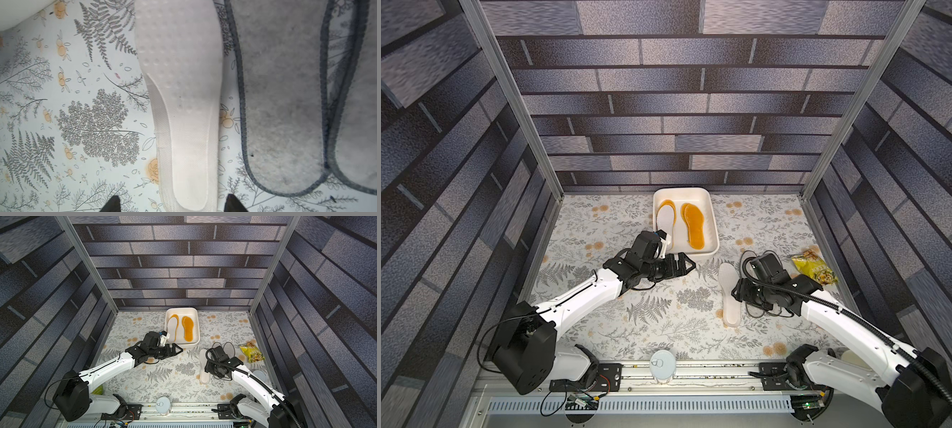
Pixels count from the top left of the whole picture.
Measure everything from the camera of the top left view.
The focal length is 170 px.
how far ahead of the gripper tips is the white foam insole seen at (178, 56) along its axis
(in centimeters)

10.3

